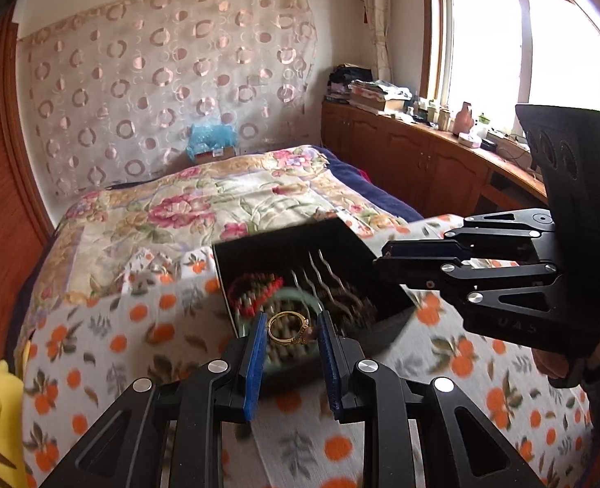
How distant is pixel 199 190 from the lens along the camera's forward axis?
1041 millimetres

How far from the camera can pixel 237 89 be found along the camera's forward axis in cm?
163.0

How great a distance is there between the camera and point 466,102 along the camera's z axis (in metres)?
1.111

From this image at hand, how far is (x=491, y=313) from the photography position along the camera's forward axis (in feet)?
0.267

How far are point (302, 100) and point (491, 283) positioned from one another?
85.13 inches

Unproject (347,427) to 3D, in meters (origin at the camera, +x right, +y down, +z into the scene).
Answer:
(0.036, 0.134, 0.147)

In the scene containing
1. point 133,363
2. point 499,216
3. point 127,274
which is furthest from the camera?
point 127,274

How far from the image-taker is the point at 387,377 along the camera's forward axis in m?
0.070

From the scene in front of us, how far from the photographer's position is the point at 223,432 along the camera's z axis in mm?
138

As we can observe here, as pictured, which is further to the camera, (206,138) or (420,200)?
(206,138)

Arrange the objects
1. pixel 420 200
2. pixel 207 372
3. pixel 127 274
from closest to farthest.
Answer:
pixel 207 372
pixel 127 274
pixel 420 200

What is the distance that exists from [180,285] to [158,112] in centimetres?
179.5

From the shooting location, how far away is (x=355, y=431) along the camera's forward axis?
144mm

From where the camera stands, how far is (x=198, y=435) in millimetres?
44

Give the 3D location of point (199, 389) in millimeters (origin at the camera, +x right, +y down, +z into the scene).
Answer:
(-30, 43, 62)

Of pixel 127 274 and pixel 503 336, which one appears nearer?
pixel 503 336

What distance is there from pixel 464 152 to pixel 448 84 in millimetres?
878

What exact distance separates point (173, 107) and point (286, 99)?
35.25 inches

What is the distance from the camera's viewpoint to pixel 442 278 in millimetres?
117

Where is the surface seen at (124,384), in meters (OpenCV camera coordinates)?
(-0.151, 0.119, 0.152)

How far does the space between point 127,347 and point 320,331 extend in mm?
194

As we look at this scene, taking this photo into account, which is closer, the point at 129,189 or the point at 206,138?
the point at 129,189

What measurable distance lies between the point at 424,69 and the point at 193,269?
6.538 feet
